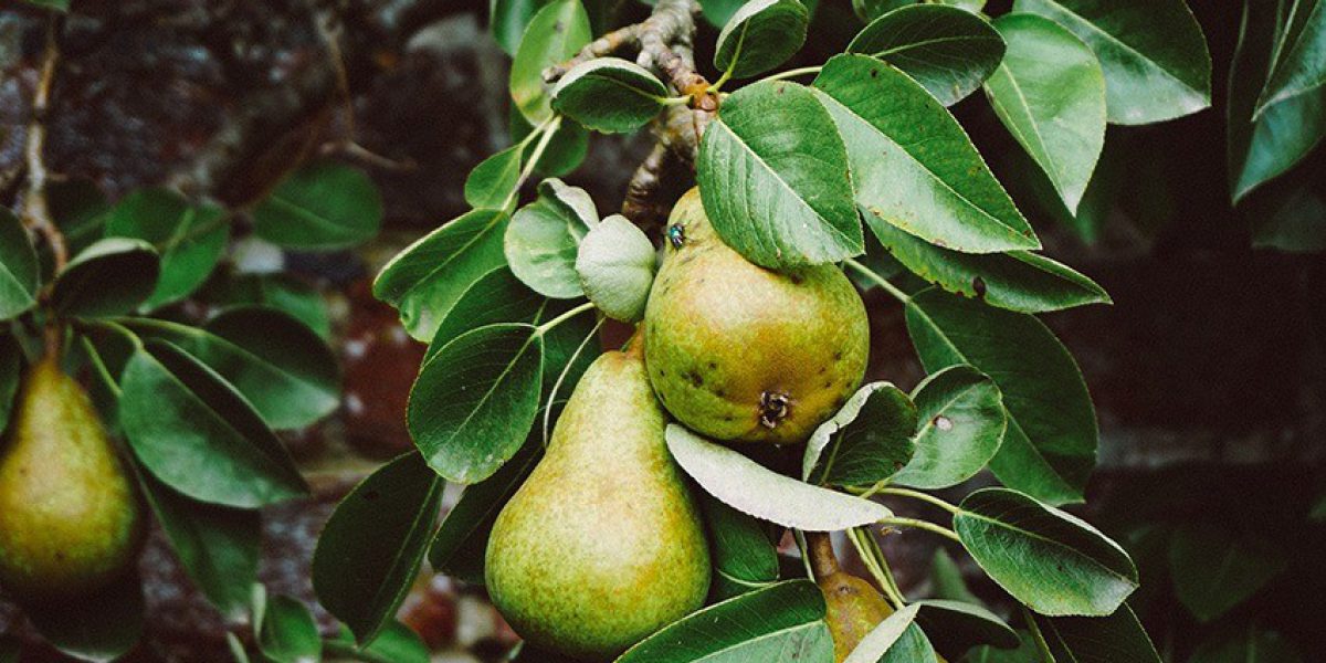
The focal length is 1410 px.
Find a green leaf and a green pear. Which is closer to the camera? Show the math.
Green leaf: at (990, 273), depth ≈ 43.1 cm
Green pear: at (748, 337), depth ≈ 37.7 cm
Comparison: 37.7 < 43.1
Answer: green pear
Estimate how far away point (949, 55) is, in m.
0.418
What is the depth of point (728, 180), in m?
0.395
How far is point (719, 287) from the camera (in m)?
0.382
